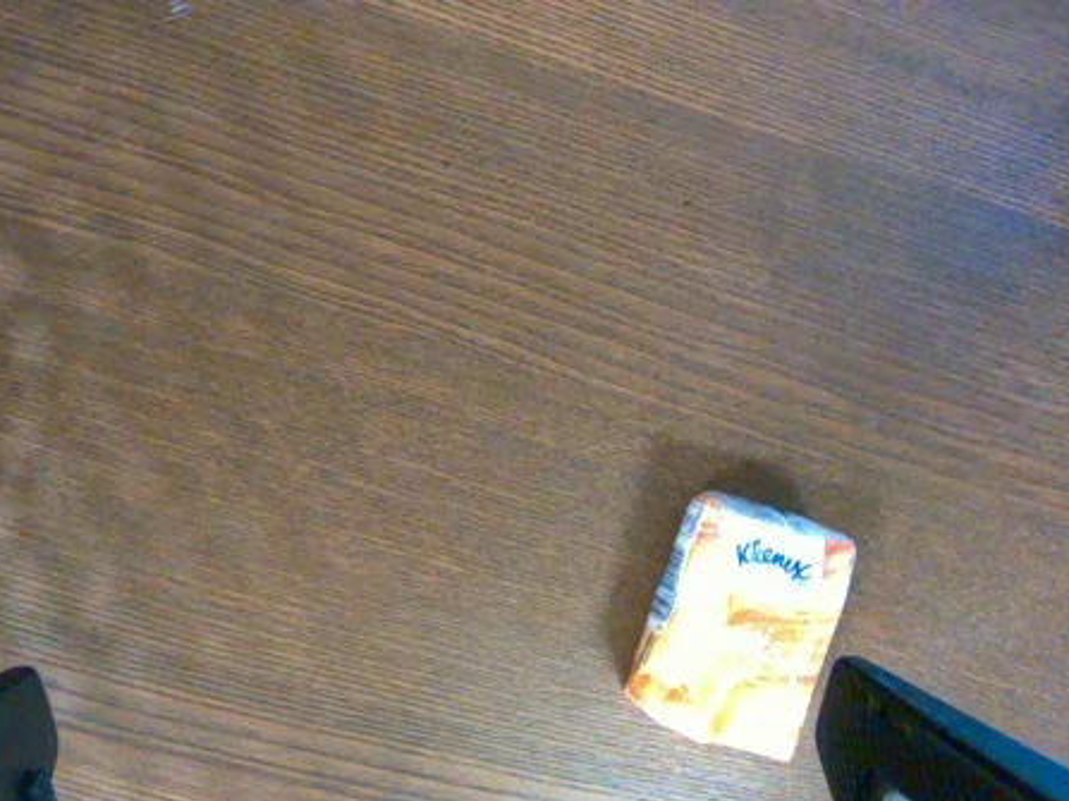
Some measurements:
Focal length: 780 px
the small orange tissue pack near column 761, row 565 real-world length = 78 millimeters
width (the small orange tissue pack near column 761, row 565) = 54 millimeters
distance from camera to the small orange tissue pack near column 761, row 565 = 248 millimeters
